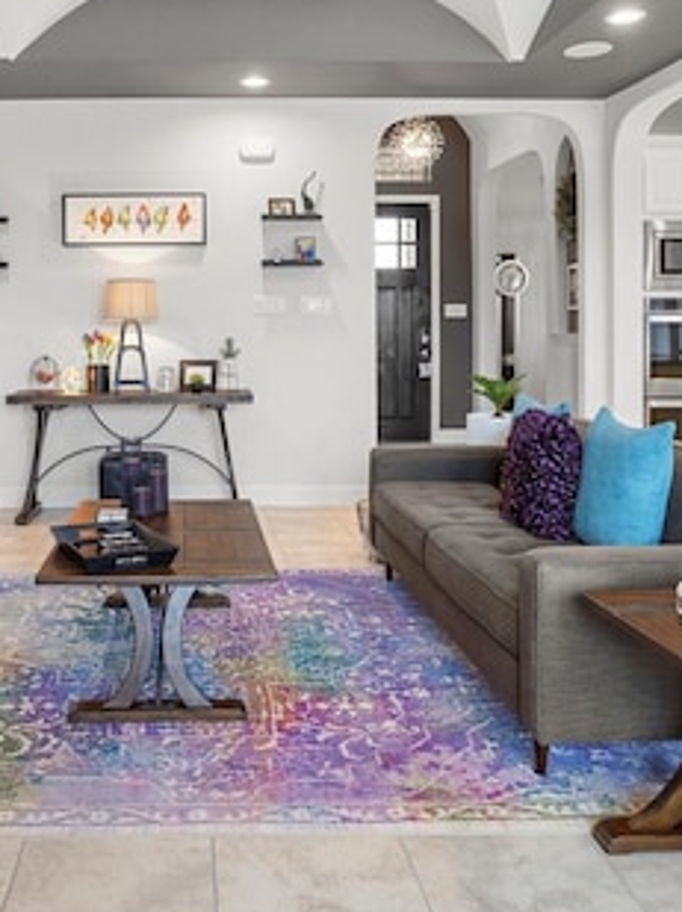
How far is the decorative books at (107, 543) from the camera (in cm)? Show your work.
Opposite edges: (57, 551), (175, 543)
Physical size ≈ 36.1 cm
Apparent size = √((175 − 57)² + (551 − 543)²) = 118 px
Focal length ≈ 940 px
Depth = focal length × physical size ÷ apparent size = 940 × 36.1 ÷ 118 = 287.6 cm
